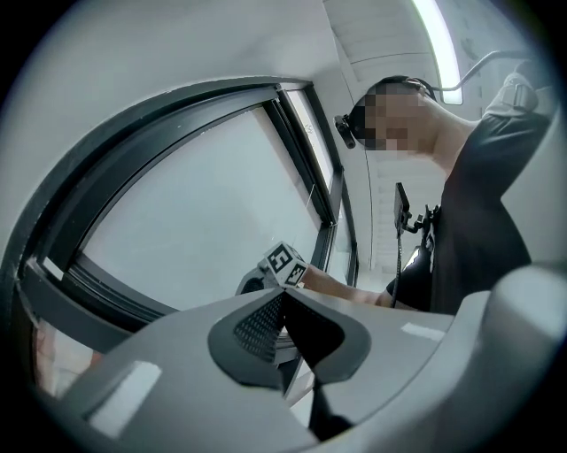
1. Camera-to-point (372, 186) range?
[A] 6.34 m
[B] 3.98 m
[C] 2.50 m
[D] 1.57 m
D
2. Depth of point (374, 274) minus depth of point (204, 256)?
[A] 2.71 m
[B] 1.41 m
A
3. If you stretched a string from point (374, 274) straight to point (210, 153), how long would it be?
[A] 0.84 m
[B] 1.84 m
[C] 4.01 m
C
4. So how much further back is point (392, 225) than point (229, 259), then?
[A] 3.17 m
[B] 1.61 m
B
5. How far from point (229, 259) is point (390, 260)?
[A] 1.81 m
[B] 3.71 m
B
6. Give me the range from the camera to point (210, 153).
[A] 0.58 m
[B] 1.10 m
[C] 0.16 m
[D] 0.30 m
D
